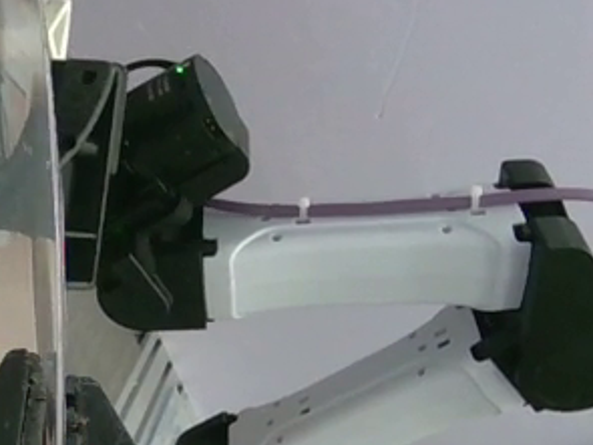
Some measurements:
What's the distance between the spot at pixel (185, 419) and the spot at pixel (123, 407), in millimetres?
Answer:
164 mm.
I'd like the distance from the camera to the spot at pixel (185, 419). Give it in millimetres.
Answer:
974 mm.
is the spot at pixel (183, 369) behind the spot at pixel (483, 192) depth-wise
Reply YES or NO.
Answer:
YES.
Which has the larger depth value, the spot at pixel (226, 284) or the spot at pixel (123, 407)?
Answer:
The spot at pixel (123, 407).
